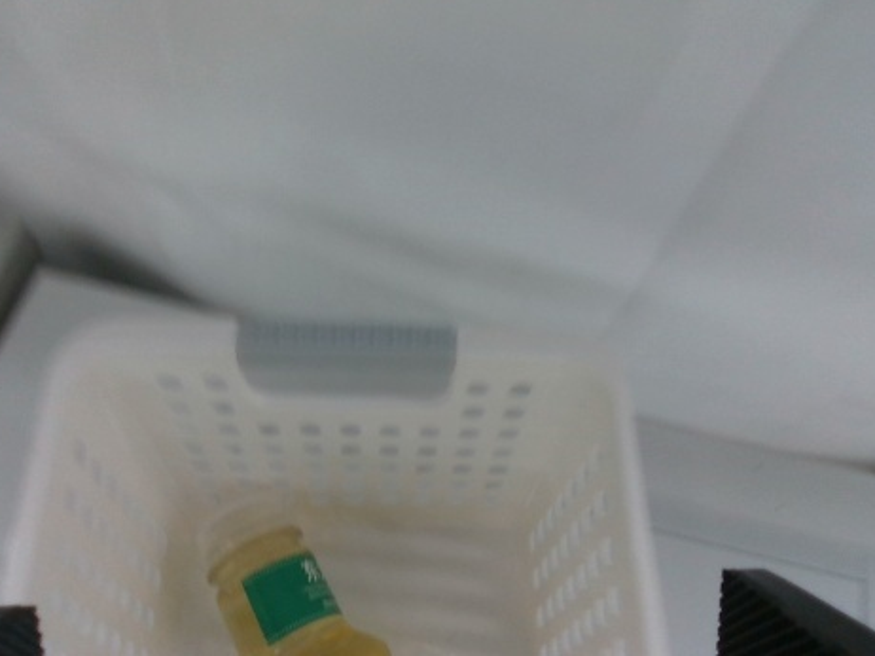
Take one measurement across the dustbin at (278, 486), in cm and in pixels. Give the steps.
True size ~ 19.5 cm
Endpoints: (25, 486), (641, 486)
Size in pixels = 641 - 25 = 616 px
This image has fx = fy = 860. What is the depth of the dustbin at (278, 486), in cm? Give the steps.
Depth = focal length * true size / size in pixels = 860 * 19.5 / 616 = 27.2 cm
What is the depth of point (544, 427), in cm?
32.4
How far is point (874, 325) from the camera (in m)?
0.296
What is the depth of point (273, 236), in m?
0.358
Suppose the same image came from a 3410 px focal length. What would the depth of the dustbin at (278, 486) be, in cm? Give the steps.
Depth = focal length * true size / size in pixels = 3410 * 19.5 / 616 = 107.9 cm
